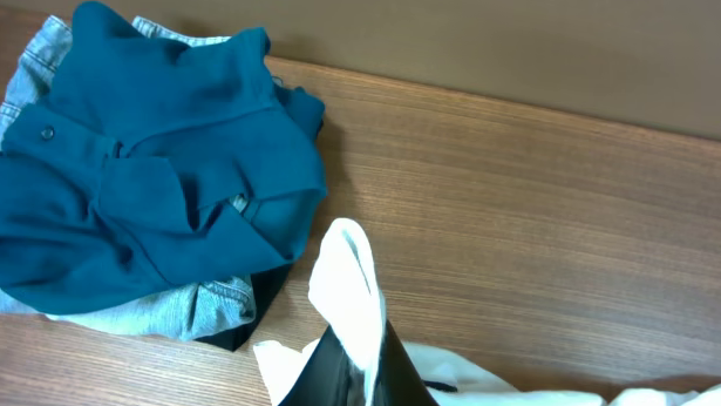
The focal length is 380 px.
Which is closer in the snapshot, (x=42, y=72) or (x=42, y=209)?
(x=42, y=209)

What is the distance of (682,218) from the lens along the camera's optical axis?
405 millimetres

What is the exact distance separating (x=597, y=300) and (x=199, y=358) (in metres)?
0.381

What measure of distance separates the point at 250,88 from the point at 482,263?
27.1 cm

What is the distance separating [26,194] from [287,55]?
0.281m

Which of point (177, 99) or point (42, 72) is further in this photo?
point (42, 72)

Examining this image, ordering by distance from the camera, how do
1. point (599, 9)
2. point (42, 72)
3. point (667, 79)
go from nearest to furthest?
point (599, 9) → point (42, 72) → point (667, 79)

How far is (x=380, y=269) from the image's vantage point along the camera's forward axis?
371mm

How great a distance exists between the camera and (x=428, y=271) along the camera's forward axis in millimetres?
373

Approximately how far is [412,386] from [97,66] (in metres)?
0.334

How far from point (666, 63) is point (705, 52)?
0.027 metres

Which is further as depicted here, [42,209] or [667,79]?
[667,79]

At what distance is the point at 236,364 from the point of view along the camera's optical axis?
338 mm

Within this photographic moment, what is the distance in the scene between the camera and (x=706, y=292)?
38.0cm

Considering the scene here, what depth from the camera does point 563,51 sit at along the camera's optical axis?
355mm

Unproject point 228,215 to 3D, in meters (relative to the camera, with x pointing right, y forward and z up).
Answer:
(-0.100, 0.288, -0.009)

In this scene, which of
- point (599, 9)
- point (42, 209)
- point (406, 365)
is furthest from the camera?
point (599, 9)

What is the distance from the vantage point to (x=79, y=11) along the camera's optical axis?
303 mm

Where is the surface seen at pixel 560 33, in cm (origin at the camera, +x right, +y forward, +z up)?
(18.0, 33.6, 15.2)

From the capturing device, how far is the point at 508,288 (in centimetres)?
37.2

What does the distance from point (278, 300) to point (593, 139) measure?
0.390 metres

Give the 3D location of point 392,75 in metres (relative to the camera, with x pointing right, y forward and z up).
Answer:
(0.037, 0.440, 0.148)

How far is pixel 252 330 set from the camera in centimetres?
34.5
